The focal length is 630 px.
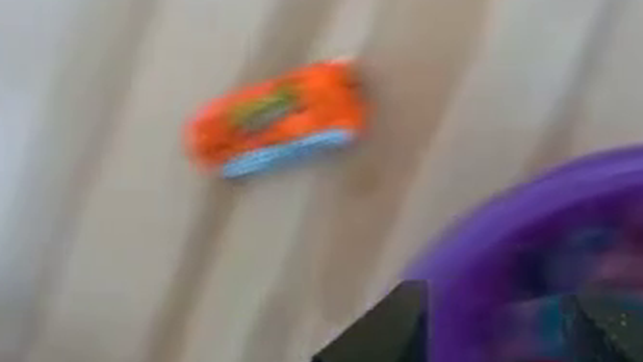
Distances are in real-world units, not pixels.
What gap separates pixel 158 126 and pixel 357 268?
0.111m

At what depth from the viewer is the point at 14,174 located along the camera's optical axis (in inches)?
12.84

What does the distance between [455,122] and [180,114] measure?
0.410ft

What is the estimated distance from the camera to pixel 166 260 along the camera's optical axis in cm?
31.2

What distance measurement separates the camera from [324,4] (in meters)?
0.276

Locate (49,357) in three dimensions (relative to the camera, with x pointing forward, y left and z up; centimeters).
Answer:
(33.6, 13.2, -8.8)

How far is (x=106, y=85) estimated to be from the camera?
0.308 meters

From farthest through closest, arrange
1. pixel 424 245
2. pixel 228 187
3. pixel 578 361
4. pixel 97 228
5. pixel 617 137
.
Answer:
1. pixel 97 228
2. pixel 228 187
3. pixel 424 245
4. pixel 617 137
5. pixel 578 361

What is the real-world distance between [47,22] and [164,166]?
0.272 ft

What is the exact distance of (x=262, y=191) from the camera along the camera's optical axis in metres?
0.295

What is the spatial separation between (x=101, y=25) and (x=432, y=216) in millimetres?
172

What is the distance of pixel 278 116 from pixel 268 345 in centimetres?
11.1

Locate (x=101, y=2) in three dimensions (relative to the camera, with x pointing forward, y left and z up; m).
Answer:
(0.303, 0.096, 0.079)

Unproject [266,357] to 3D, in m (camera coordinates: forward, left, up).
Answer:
(0.306, 0.025, -0.085)

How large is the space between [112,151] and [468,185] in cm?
16.5

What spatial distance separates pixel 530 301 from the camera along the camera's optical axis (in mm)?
229

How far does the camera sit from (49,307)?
1.089 feet

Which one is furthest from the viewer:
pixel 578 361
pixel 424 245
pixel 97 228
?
pixel 97 228

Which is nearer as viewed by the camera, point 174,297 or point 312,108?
point 312,108

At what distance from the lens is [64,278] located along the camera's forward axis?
12.89 inches

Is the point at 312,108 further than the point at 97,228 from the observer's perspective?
No

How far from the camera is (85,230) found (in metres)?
0.321
